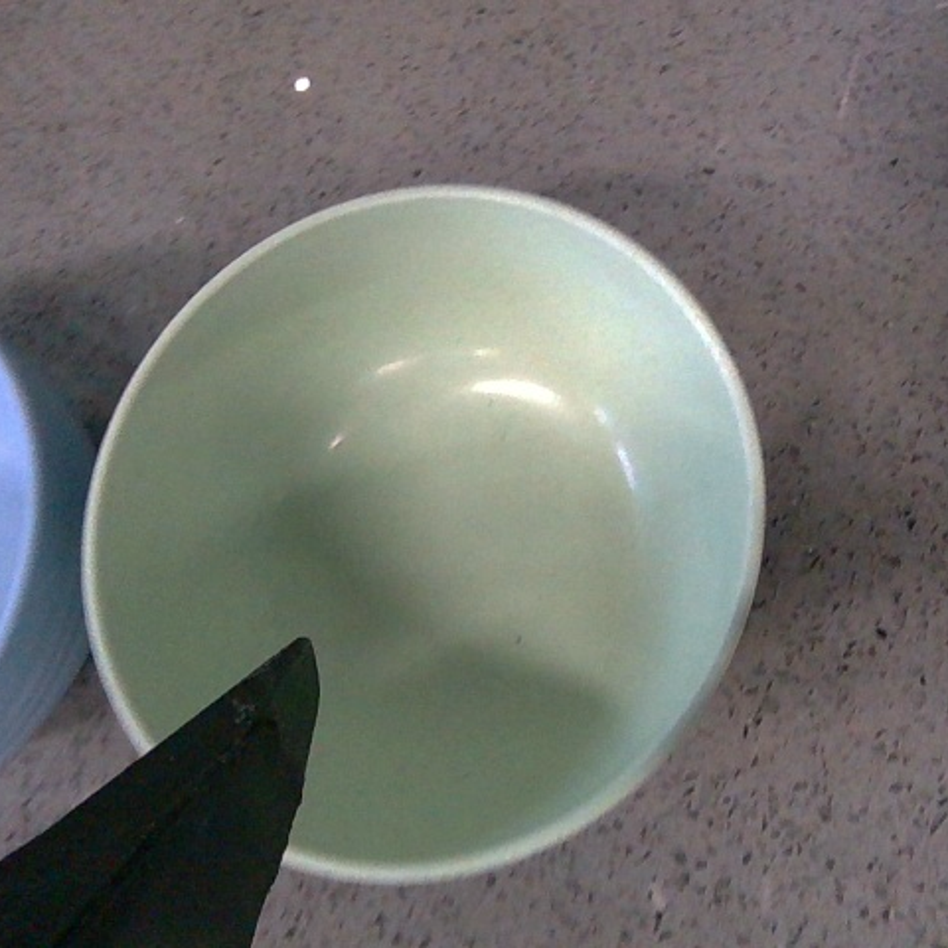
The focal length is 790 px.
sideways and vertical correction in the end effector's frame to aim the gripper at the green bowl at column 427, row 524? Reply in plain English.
You'd move 0.041 m to the left and 0.039 m down.
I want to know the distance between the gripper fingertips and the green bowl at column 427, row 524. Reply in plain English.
About 0.108 m from the green bowl at column 427, row 524.
